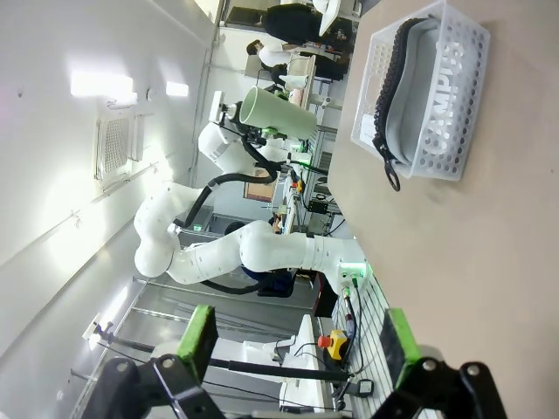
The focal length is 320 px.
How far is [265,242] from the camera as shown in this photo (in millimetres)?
815

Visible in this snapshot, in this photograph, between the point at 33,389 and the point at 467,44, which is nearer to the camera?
the point at 467,44

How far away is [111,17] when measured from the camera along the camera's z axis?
2.336 metres

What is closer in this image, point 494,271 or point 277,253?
point 494,271

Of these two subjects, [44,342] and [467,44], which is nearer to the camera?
[467,44]

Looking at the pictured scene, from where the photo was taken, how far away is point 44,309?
209.2 centimetres

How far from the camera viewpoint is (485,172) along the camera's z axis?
0.310m

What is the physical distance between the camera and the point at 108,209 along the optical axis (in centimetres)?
298.6

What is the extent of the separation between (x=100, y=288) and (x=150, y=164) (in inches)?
66.26

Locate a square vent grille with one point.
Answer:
[115,144]

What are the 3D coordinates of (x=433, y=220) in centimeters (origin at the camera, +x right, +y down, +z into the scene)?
(24.6, 0.1, 45.0)

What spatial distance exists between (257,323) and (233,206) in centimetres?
186.2

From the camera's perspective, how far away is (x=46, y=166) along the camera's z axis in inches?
79.36

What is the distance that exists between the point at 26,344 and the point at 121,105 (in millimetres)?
2467

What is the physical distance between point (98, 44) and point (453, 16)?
120.04 inches

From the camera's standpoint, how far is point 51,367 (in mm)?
2093

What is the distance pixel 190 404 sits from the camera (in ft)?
0.243

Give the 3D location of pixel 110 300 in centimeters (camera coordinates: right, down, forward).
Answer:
(-181.1, 90.0, 313.8)
